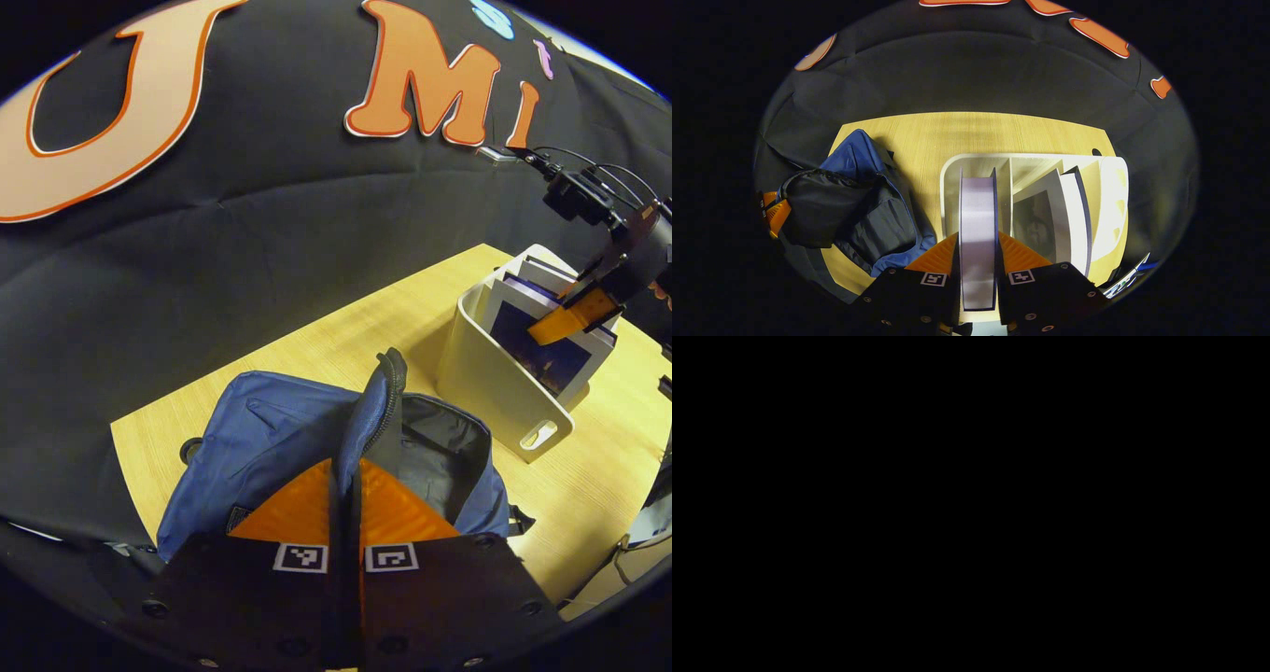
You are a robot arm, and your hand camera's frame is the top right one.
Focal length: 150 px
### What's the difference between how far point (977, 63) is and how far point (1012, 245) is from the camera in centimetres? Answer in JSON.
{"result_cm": 11.7}

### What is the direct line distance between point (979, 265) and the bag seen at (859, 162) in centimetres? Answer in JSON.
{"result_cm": 34.2}

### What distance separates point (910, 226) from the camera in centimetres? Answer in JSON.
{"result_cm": 29.8}

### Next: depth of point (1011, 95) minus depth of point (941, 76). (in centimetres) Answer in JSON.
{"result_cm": 7.0}

